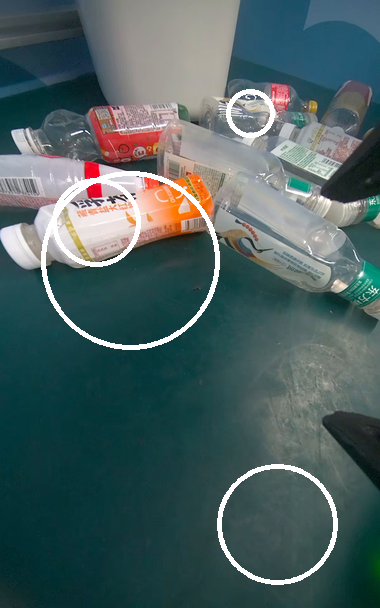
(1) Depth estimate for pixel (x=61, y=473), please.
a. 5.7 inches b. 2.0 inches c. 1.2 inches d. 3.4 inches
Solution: a
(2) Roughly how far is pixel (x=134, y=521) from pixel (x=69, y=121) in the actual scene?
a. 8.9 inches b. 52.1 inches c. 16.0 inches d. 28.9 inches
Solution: c
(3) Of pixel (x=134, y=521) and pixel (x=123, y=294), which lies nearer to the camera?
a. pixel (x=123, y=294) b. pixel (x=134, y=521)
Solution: b
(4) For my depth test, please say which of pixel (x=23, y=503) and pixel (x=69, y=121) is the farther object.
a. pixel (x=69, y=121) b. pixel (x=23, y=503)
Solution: a
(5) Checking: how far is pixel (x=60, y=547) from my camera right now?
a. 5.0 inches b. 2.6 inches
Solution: a
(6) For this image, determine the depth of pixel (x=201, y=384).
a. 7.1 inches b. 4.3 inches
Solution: a
